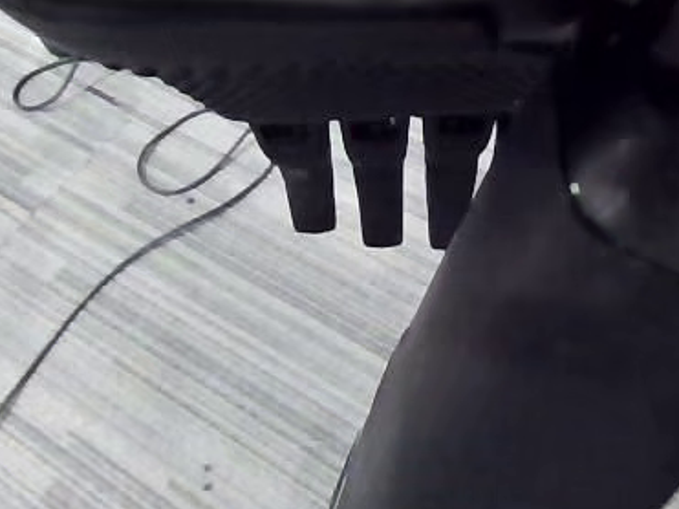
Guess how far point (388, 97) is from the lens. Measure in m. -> The depth is 0.070 meters.
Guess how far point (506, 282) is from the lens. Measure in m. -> The depth is 0.065 meters.
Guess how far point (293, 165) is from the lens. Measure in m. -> The depth is 0.135 meters.
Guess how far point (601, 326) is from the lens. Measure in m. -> The depth is 0.057 meters.
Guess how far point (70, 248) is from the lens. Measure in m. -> The depth is 0.776 meters.
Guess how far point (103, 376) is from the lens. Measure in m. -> The depth is 0.686 meters.
